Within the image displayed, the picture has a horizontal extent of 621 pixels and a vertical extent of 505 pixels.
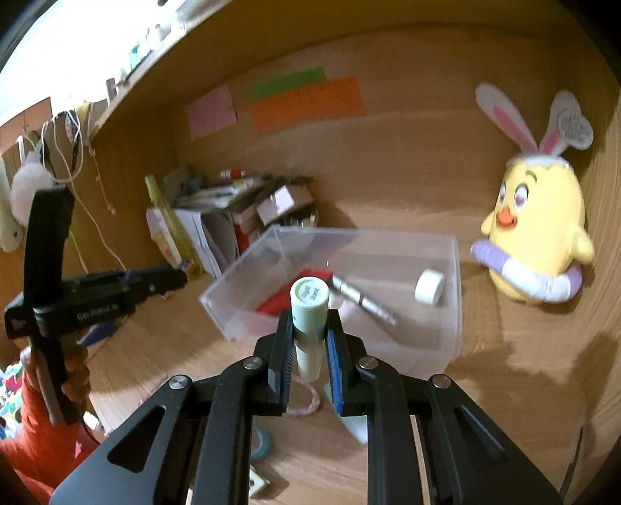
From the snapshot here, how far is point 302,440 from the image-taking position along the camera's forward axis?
0.171 m

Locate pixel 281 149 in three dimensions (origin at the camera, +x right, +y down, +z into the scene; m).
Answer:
(-0.045, -0.196, 0.398)

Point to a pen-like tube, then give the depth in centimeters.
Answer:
(365, 301), 28.1 centimeters

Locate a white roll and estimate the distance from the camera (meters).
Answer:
[429, 286], 0.245 meters

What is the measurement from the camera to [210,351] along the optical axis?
282 mm

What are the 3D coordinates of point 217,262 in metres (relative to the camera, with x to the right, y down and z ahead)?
(-0.150, 0.006, 0.390)

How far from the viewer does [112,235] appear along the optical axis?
1.279 ft

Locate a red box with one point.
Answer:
[275, 305]

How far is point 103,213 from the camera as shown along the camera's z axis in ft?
1.185

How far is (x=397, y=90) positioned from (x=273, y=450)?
449 millimetres

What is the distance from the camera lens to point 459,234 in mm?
336

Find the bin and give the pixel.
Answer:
[452,295]

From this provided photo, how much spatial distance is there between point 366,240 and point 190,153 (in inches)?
18.29

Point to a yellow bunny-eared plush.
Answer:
(537, 241)

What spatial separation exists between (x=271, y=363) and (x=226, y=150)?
0.480 meters

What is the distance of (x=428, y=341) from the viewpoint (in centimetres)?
22.1

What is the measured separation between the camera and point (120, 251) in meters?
0.412

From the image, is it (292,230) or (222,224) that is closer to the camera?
(292,230)

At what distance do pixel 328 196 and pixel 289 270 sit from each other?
14.8 centimetres

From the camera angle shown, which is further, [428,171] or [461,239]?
[461,239]

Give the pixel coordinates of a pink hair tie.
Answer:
(306,402)

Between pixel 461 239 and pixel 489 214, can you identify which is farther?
pixel 461 239

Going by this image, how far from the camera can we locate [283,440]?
6.80 inches
